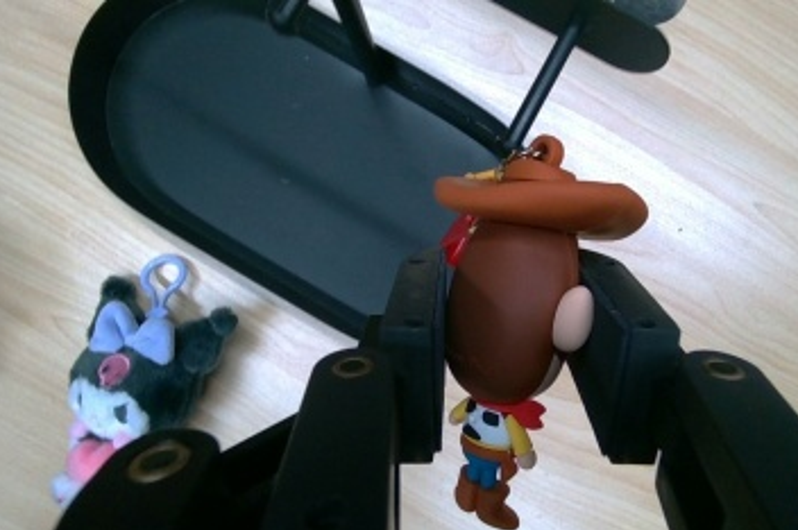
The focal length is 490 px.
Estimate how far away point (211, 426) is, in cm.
31.2
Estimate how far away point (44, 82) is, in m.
0.31
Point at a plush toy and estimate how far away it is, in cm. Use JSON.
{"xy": [143, 363], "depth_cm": 26.7}
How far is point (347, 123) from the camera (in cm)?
31.1
